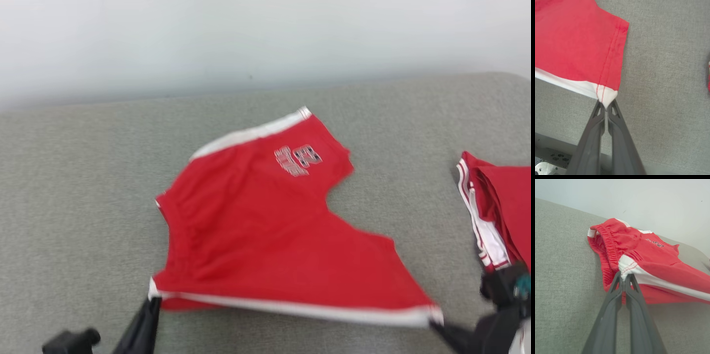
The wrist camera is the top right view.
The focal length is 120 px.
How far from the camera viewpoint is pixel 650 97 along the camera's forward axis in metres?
0.18

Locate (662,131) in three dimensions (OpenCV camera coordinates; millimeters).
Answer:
(59, 66, 177)

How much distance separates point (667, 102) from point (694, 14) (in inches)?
5.69

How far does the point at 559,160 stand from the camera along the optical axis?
0.16 m

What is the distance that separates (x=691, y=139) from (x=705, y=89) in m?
0.07

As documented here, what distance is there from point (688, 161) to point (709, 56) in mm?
157

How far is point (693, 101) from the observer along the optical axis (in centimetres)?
18.0

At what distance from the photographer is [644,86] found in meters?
0.19

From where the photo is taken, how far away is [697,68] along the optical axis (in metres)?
0.18

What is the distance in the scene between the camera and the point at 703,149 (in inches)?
6.72

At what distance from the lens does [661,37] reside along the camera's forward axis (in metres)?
0.20

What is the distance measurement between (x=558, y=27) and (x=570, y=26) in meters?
0.02

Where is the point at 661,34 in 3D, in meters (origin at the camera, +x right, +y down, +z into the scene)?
(0.060, -0.082, 0.196)

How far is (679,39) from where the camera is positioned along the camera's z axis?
193 millimetres

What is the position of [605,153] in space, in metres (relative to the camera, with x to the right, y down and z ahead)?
(-0.027, 0.106, 0.181)

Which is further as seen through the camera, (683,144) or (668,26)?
(668,26)

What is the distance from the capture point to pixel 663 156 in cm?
17.3

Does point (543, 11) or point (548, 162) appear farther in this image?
point (543, 11)

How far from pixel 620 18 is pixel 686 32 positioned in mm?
104

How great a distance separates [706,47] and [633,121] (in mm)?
153
